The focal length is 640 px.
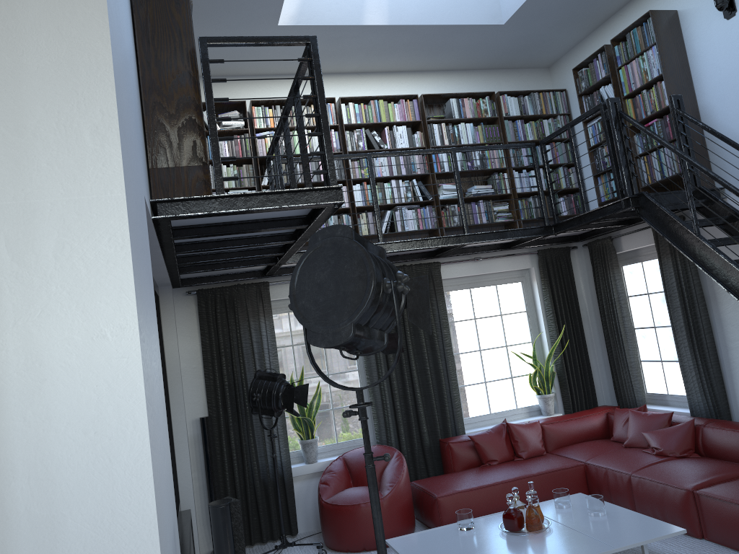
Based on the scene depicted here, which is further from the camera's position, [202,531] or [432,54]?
[432,54]

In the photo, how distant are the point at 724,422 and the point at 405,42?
4.45m

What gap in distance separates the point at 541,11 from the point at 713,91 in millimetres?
1736

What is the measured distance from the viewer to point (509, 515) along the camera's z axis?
14.6ft

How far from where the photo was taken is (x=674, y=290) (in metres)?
5.83

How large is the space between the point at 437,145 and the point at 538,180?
1.14 metres

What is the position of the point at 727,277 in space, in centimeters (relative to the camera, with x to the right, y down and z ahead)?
(243, 18, 434)

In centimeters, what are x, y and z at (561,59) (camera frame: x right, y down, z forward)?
(220, -219, 730)

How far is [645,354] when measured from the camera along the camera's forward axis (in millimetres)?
6680

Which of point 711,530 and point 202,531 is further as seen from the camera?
point 202,531

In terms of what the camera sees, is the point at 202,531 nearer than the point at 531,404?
Yes

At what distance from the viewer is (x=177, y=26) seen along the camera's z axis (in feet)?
10.8

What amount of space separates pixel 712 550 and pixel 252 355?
3.94 metres

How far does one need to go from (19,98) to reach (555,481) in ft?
17.3

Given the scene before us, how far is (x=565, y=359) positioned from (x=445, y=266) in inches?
64.6

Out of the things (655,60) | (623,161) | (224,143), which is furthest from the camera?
(224,143)

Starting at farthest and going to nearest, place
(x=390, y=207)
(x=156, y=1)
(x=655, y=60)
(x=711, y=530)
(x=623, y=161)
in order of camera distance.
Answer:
(x=390, y=207)
(x=655, y=60)
(x=623, y=161)
(x=711, y=530)
(x=156, y=1)

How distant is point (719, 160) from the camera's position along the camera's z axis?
5347 millimetres

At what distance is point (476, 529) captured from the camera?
4646 mm

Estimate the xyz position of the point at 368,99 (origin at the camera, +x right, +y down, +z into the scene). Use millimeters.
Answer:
(-11, -1579, 6663)

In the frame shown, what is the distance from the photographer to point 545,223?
6164mm

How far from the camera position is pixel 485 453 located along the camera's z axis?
600 cm

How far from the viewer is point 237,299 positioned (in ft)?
20.0
